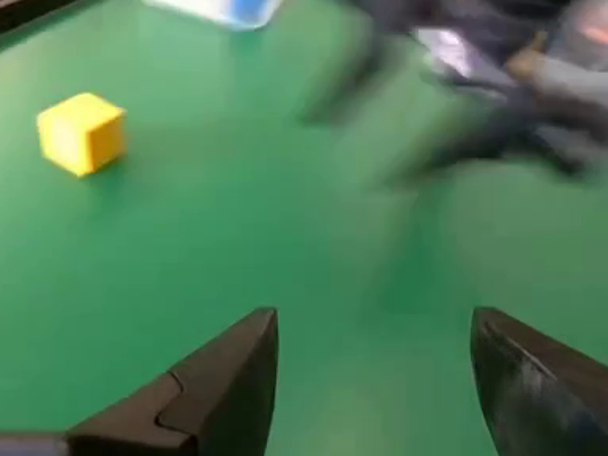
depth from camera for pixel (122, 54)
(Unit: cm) 40.7 cm
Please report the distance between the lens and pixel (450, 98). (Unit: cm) 45.1 cm
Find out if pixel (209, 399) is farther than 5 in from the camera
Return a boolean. false
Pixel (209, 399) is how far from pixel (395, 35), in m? 0.222 m
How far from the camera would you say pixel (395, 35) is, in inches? 9.7 in
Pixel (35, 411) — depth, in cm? 20.6 cm
